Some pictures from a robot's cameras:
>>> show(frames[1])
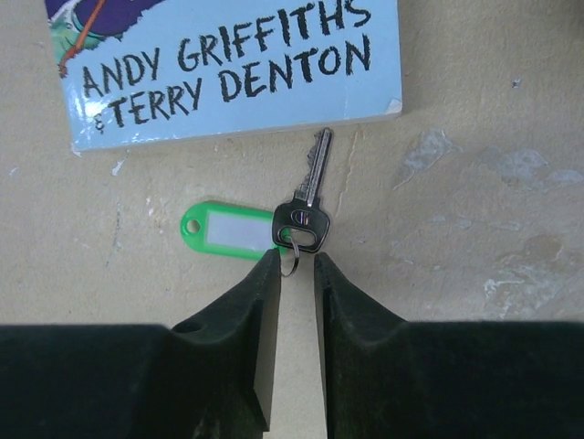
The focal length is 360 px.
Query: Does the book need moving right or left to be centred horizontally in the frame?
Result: Right.
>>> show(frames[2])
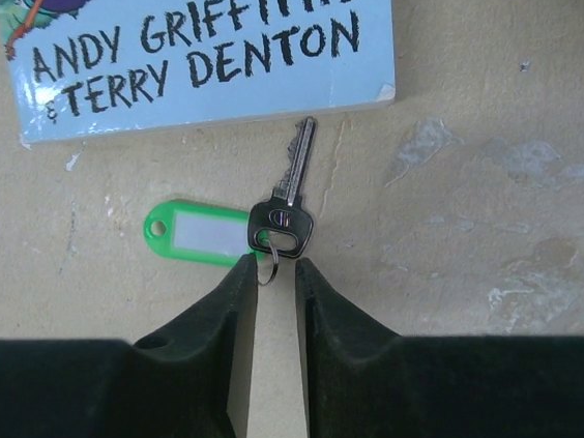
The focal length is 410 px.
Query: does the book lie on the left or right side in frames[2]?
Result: Left.
